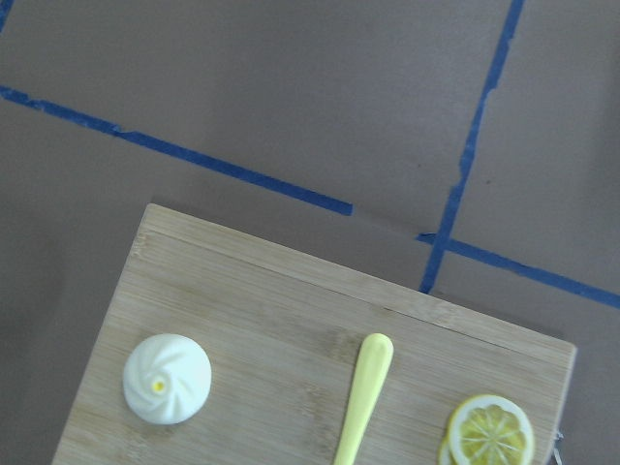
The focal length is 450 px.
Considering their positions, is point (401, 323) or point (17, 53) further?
point (17, 53)

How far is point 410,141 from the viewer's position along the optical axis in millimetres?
363

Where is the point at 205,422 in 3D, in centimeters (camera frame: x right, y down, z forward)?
(-7.3, 13.4, 31.1)

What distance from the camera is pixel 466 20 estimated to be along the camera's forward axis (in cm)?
37.2

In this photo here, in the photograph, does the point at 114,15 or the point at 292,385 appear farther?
the point at 114,15

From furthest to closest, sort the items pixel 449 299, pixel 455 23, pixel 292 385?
pixel 455 23, pixel 449 299, pixel 292 385

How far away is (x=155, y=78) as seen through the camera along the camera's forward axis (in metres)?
0.369

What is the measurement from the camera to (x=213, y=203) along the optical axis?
35.8 cm

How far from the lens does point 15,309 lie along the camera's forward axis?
0.355m

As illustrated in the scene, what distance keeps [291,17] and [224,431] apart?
1.070ft

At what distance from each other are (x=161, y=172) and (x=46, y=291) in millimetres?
132

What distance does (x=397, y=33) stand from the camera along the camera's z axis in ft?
1.217

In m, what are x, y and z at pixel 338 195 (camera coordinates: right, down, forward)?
(0.023, -0.029, 0.358)

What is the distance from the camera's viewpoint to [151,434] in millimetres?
309

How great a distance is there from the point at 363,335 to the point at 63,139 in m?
0.288

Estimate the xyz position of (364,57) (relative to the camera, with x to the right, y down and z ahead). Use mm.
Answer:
(45, -143, 369)

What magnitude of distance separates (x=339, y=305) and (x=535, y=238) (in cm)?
16.8

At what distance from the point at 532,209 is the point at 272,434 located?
0.263 meters

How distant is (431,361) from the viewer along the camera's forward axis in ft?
1.064

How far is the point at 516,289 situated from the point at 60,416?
36.8 centimetres

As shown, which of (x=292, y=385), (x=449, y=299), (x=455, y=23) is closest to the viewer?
(x=292, y=385)

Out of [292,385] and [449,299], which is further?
[449,299]

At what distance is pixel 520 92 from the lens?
1.201 ft
